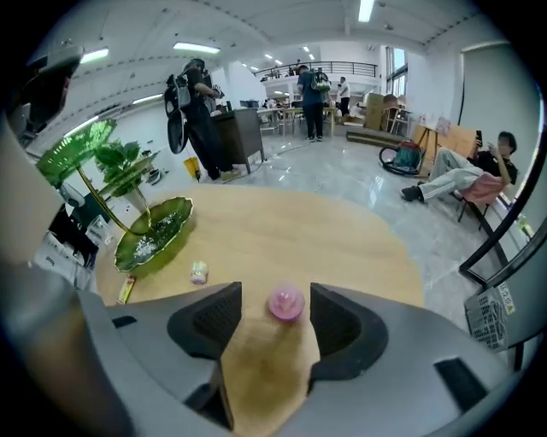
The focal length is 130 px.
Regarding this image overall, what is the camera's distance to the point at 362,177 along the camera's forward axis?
1.255 metres

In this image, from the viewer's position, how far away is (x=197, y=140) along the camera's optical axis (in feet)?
3.782

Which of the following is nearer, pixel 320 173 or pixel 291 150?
pixel 320 173

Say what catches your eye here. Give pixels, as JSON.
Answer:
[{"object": "pale small candy", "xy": [198, 272]}, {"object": "green tiered leaf dish", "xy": [155, 231]}]

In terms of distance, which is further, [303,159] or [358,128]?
[358,128]

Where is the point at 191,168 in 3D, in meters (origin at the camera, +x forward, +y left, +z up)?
(1.684, 1.275, 0.781)

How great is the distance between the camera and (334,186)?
116.7cm

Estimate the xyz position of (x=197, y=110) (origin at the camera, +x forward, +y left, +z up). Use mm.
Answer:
(914, 757, 1064)

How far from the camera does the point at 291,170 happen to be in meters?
1.507

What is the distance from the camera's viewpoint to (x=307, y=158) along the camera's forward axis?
1766 millimetres

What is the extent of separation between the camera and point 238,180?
4.813ft

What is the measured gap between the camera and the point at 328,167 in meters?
1.483

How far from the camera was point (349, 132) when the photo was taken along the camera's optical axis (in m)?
2.596

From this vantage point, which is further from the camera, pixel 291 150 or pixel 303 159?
pixel 291 150

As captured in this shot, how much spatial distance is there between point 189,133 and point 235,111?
540 millimetres

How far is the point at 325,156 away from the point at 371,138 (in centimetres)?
190.9

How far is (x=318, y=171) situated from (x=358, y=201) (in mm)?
617

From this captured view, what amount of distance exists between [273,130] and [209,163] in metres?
2.942
